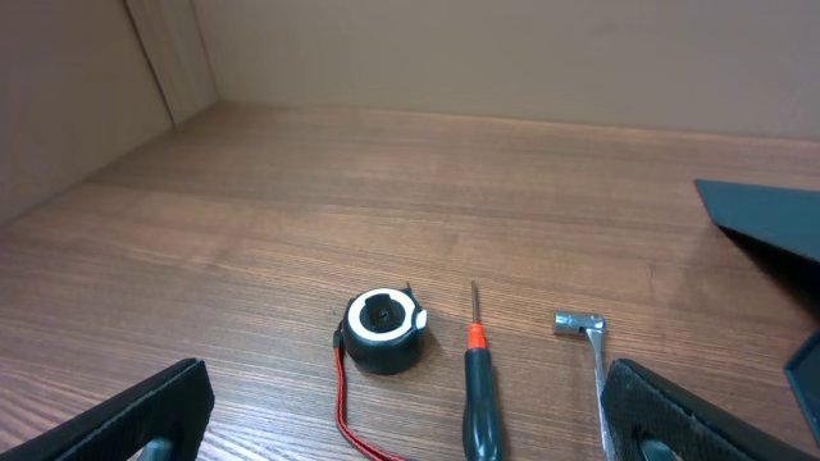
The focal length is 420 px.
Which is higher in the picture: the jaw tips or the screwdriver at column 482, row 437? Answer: the jaw tips
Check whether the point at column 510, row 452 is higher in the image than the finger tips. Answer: no
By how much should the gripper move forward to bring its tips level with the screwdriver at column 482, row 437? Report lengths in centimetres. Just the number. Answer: 7.8
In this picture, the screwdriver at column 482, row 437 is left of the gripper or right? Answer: right
